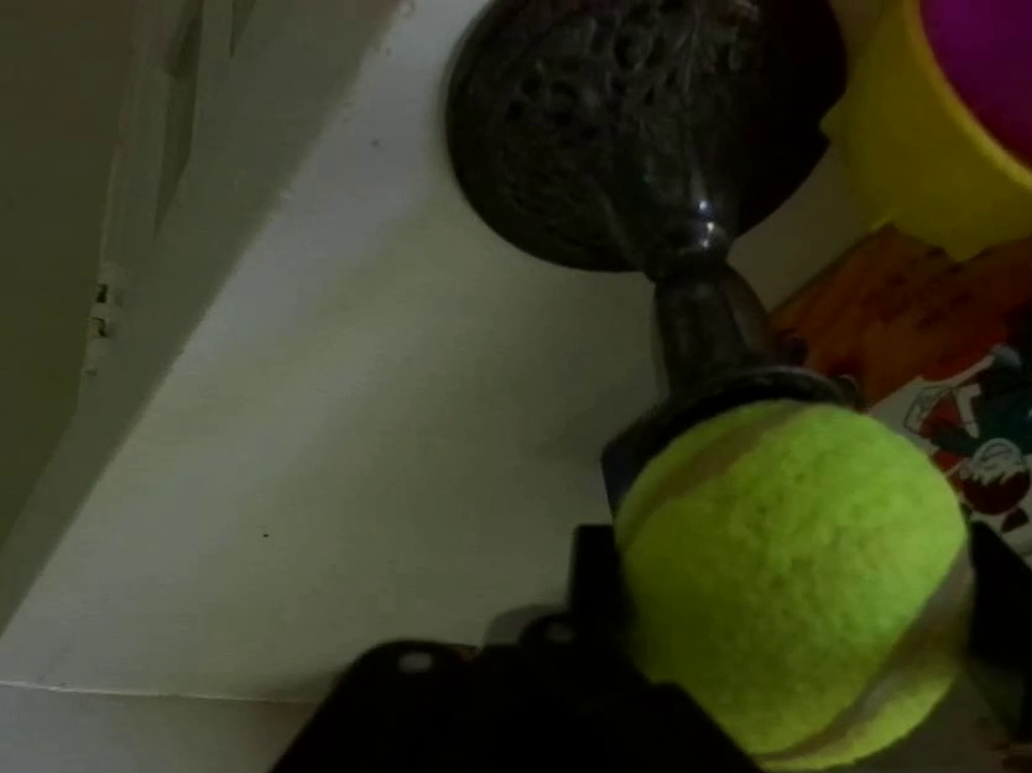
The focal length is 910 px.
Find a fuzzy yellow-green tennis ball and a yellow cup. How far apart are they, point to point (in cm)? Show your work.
Fuzzy yellow-green tennis ball: at (787, 523), depth: about 13.4 cm
Yellow cup: at (946, 187), depth: about 18.0 cm
Gap in the image plane: about 7.4 cm
Depth gap = 18.0 - 13.4 = 4.6 cm
Total distance = sqrt(gap in the image plane^2 + depth gap^2) = sqrt(7.4^2 + 4.6^2) = 8.7 cm
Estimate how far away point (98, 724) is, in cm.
44.0
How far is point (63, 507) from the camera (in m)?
0.34
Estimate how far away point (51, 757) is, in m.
0.42
